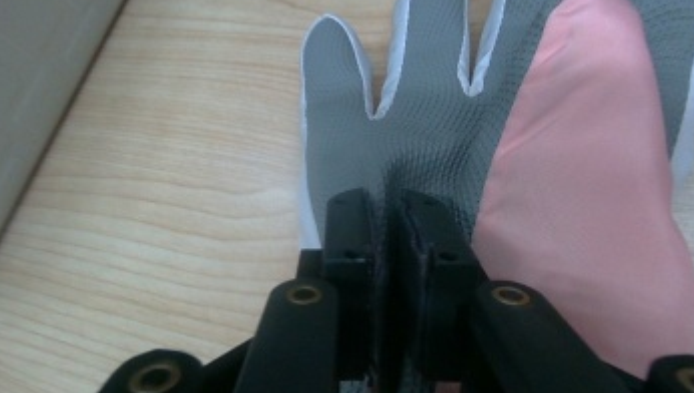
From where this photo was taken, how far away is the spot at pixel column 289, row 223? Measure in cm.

15.4 cm

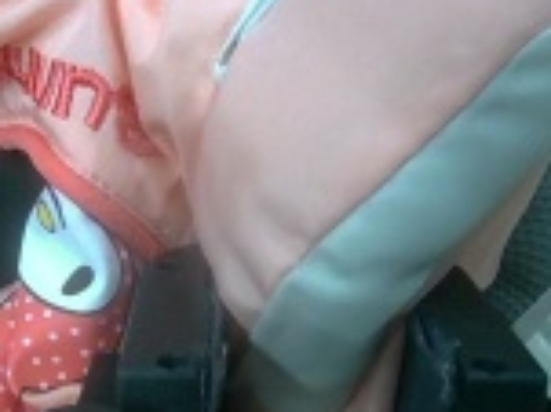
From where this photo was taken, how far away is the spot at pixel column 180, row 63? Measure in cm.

9.2 cm

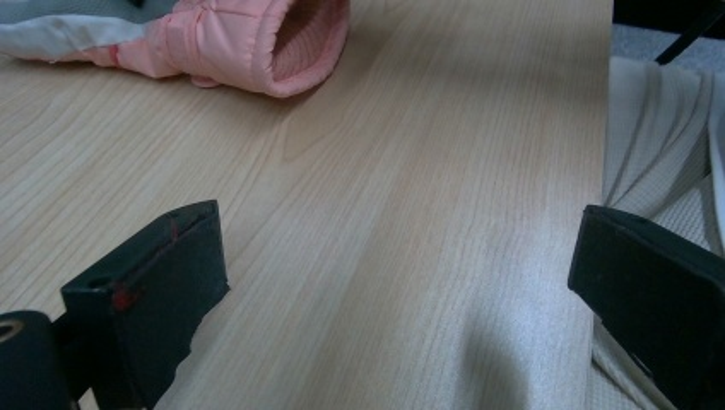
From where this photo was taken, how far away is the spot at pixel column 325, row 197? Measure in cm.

15.0 cm

